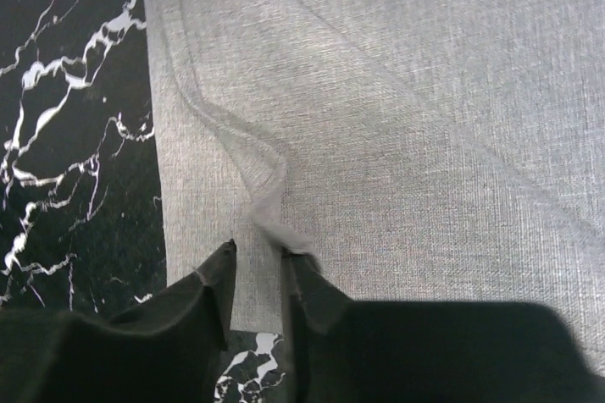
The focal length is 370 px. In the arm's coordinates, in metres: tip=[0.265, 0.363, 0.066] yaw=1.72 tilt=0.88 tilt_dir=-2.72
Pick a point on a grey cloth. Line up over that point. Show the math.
Grey cloth: at (407, 127)
Going straight down, the gripper lands at: (282, 238)
Error right in the image ~ 0.060 m
Error up in the image ~ 0.053 m
Image right, in the arm's axes = (cos(yaw), sin(yaw)) = (cos(1.72), sin(1.72)) = (-0.149, 0.989)
Image up, in the arm's axes = (-sin(yaw), cos(yaw)) = (-0.989, -0.149)
Move = error right * image right + error up * image up = 0.060 * (-0.149, 0.989) + 0.053 * (-0.989, -0.149) = (-0.061, 0.051) m
Target = tip + move = (0.265, 0.363) + (-0.061, 0.051) = (0.204, 0.414) m
Distance to move = sqrt((-0.061)**2 + 0.051**2) = 0.080 m
Lined up already (within 0.02 m)? 0.080 >= 0.02, so no
